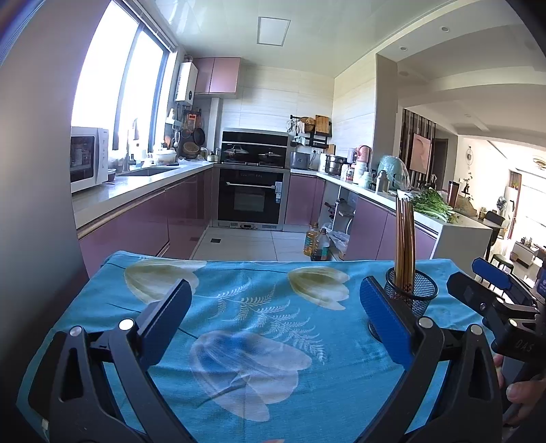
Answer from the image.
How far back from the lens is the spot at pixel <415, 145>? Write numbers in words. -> Three hundred centimetres
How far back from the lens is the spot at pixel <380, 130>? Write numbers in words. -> One hundred seventy-one centimetres
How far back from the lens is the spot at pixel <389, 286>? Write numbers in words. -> Twenty-five centimetres
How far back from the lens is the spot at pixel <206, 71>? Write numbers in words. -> Two hundred fifteen centimetres
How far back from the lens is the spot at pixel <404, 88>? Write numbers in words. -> Two hundred twenty-two centimetres
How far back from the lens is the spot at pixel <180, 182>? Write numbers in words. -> One hundred twenty-eight centimetres
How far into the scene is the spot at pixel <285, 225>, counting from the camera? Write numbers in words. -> Two hundred sixty-five centimetres
